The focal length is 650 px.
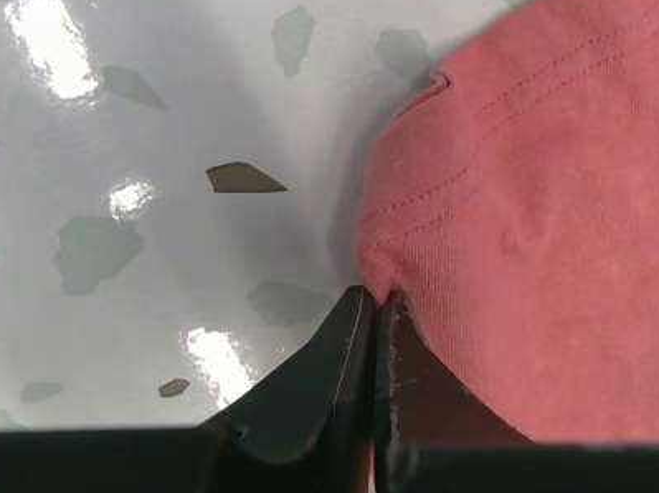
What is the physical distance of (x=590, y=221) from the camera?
0.170 metres

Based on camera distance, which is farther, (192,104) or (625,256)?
(625,256)

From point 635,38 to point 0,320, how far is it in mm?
169

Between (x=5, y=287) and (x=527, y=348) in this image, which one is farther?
(x=527, y=348)

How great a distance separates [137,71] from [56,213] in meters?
0.037

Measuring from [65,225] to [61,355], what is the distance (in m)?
0.033

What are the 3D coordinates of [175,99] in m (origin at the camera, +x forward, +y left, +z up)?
(0.149, 0.034, 0.033)

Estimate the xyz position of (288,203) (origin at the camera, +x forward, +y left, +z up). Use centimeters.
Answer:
(15.9, 1.0, 1.1)

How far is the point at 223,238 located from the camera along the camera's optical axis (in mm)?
160

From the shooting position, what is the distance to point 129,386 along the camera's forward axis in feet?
0.557

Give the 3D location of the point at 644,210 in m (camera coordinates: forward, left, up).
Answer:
(0.171, -0.088, 0.010)

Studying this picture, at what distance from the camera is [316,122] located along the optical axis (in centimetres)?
15.4

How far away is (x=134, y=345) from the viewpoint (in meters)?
0.166

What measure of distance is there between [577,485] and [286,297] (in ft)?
0.452

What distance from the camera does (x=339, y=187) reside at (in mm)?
160

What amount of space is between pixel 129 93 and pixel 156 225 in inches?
1.22

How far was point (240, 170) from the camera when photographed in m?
0.156

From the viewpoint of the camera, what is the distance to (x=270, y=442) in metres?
0.071

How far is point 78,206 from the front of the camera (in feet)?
0.506

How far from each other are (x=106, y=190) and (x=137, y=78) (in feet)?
0.088

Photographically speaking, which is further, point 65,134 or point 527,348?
point 527,348
